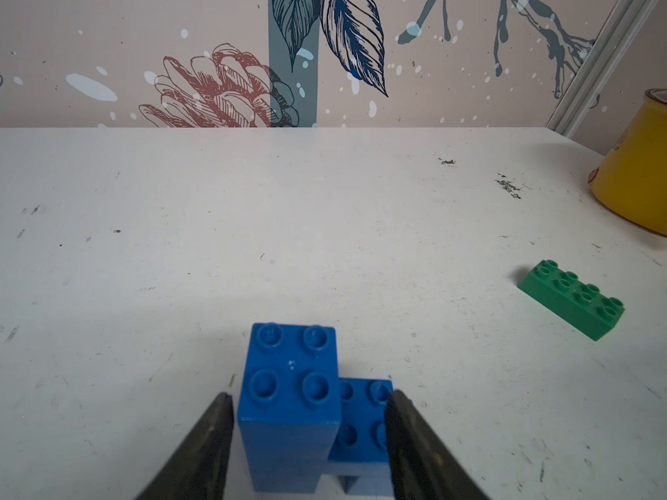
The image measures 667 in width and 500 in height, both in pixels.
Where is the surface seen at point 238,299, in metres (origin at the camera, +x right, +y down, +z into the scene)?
(-0.078, 0.038, 0.224)

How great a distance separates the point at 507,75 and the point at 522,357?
590 mm

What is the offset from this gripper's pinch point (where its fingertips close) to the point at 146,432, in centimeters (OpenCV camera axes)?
(-9.8, 4.8, 5.6)

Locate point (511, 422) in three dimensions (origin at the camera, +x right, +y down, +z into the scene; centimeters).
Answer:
(11.2, 10.3, 19.2)

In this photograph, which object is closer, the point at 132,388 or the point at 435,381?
the point at 132,388

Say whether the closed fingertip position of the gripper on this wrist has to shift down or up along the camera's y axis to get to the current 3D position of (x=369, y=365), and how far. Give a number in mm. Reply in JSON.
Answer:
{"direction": "down", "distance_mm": 28}

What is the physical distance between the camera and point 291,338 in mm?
100

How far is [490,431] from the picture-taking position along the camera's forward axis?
0.611 feet

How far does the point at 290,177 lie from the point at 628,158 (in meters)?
0.428

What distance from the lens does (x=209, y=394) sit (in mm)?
172

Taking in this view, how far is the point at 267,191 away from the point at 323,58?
286 millimetres

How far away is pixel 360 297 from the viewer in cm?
24.6

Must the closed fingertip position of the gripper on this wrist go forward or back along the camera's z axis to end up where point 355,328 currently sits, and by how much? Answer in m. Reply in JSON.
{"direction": "forward", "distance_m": 0.126}

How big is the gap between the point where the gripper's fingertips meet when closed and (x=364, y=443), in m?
0.040

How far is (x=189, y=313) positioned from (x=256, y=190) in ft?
0.581

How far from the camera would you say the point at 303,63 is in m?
0.476

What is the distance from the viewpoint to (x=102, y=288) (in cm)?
21.1

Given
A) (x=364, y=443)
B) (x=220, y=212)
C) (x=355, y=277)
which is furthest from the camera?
(x=220, y=212)

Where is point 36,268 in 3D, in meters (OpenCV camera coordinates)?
(-0.251, 0.015, 0.214)

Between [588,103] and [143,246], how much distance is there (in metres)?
0.867

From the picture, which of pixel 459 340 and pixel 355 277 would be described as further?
pixel 355 277

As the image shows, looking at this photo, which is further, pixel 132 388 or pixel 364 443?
pixel 132 388

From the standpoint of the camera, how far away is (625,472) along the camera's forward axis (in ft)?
0.602

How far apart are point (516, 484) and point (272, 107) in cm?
53.7

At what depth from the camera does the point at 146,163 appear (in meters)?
0.353

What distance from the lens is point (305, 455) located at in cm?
10.4

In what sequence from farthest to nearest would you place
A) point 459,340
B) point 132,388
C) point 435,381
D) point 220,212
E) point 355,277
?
point 220,212, point 355,277, point 459,340, point 435,381, point 132,388
